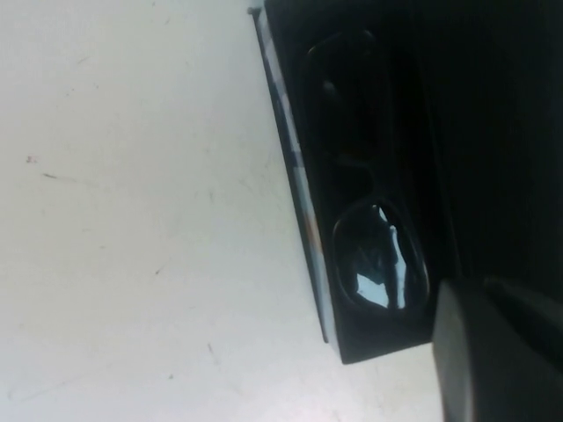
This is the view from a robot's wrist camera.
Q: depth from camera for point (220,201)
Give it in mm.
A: 256 millimeters.
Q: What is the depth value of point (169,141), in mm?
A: Point (169,141) sits about 249 millimeters away.
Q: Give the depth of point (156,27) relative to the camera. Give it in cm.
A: About 24.3 centimeters from the camera.
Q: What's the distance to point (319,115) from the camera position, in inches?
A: Estimated at 9.2 inches.
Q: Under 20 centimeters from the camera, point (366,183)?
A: no
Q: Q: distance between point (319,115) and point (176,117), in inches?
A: About 2.6 inches.
